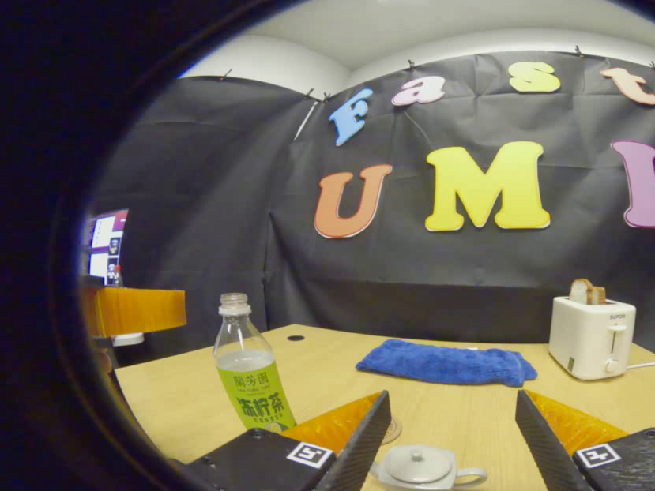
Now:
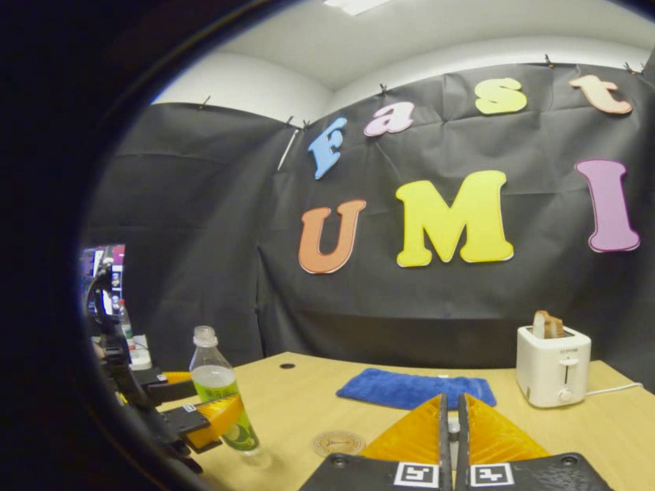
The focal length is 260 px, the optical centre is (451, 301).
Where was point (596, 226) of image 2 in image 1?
[630, 202]
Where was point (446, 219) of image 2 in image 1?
[481, 185]
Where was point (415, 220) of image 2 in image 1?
[447, 184]
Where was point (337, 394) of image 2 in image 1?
[358, 367]
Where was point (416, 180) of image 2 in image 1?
[449, 146]
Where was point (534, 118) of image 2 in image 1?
[567, 100]
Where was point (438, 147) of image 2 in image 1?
[471, 117]
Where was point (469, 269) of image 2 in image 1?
[503, 236]
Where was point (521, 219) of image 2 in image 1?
[557, 190]
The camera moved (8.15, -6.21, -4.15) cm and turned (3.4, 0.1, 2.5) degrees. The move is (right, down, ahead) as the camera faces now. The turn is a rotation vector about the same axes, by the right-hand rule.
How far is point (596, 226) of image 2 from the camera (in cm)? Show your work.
Same point in image 1: (630, 202)
Lens distortion: too large to triangulate
Depth: about 59.1 cm
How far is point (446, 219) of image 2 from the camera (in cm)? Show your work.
Same point in image 1: (481, 185)
Lens distortion: too large to triangulate
Depth: about 72.9 cm
